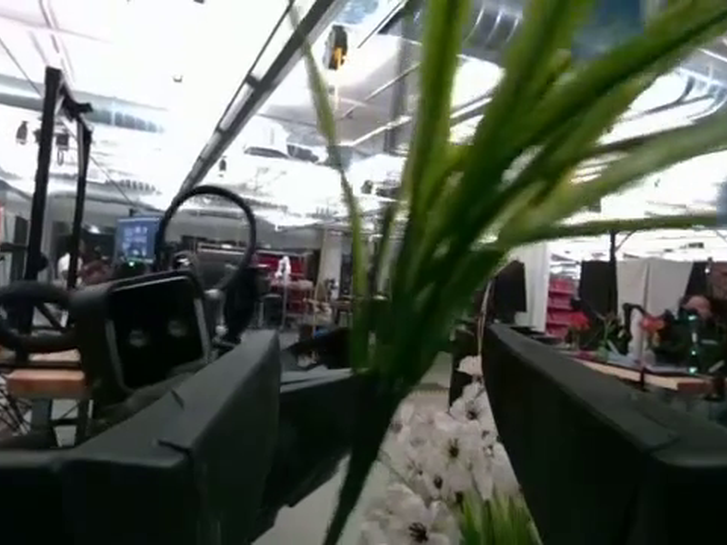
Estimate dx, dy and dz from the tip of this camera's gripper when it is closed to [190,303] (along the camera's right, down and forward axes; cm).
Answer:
(-7.7, -0.4, 9.4)

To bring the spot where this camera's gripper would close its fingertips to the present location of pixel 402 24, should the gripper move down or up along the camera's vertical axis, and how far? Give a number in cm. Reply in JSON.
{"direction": "up", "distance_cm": 137.2}

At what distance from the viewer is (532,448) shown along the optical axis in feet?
0.28

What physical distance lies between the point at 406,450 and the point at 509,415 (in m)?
0.21

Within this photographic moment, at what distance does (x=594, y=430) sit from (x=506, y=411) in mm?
26

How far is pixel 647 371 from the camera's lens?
2.97 metres

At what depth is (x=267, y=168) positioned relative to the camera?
4947mm

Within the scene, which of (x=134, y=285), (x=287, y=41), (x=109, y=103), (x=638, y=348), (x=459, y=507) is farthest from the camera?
(x=109, y=103)

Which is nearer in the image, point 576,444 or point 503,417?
point 576,444

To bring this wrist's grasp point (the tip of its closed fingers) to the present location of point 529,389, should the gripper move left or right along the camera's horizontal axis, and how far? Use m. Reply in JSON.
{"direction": "right", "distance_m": 0.026}

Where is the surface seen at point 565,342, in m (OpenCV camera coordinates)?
(1.436, 0.502, 3.599)

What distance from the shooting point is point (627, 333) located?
346.2 cm

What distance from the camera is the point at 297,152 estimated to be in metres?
4.98

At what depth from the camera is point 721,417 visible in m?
2.99

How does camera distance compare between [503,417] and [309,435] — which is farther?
[309,435]

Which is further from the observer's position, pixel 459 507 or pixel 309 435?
pixel 459 507

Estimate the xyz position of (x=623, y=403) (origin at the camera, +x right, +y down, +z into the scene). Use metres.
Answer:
(0.036, 0.018, 0.070)

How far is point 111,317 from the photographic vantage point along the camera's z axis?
18.2 centimetres

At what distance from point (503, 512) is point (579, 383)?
230mm

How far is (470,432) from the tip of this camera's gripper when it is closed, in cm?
19.1

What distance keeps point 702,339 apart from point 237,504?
149.55 inches

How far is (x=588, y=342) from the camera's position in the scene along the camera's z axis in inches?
138.92

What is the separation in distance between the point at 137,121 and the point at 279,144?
1.41 meters

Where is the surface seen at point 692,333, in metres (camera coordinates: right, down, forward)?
(2.067, 0.386, 3.218)

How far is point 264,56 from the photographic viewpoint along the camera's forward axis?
2.48 metres

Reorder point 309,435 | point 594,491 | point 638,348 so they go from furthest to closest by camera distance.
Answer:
point 638,348 → point 309,435 → point 594,491
